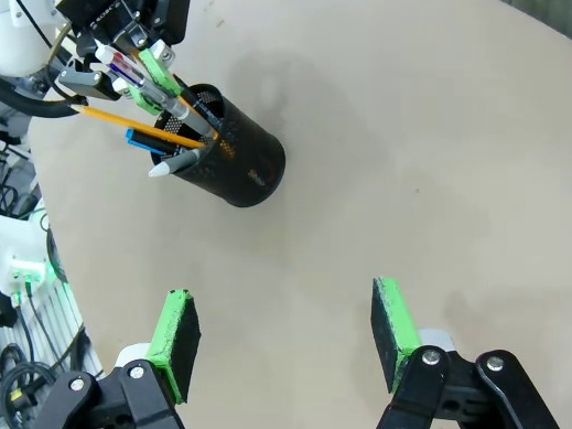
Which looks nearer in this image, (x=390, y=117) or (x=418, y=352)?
(x=418, y=352)

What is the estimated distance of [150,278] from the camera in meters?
0.424

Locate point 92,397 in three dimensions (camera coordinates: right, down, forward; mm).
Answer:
(-53, 51, 93)

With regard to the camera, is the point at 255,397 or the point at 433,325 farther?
the point at 255,397

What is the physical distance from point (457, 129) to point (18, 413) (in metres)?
0.926

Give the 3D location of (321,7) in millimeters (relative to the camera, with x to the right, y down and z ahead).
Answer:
(41, -235, 410)

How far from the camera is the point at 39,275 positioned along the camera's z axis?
2.414 ft

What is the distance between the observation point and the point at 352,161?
0.345 meters

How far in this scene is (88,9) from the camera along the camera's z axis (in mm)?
257

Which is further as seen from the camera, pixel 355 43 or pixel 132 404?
pixel 355 43

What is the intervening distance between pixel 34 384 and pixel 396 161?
0.822m

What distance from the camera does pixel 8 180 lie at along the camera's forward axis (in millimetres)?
2410

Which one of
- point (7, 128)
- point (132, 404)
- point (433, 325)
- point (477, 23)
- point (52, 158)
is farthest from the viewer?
point (7, 128)

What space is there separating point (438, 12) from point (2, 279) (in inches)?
35.87

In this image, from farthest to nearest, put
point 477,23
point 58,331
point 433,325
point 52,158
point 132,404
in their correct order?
point 58,331 > point 52,158 > point 477,23 > point 433,325 > point 132,404

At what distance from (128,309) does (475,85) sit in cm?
42.8

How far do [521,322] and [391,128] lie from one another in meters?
0.193

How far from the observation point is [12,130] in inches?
94.37

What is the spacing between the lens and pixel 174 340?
12.1 cm

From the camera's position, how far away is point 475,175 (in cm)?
29.0

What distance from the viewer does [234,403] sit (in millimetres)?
336

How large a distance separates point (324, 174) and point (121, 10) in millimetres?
222

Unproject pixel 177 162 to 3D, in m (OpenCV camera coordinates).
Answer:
(-0.083, -0.040, 0.299)
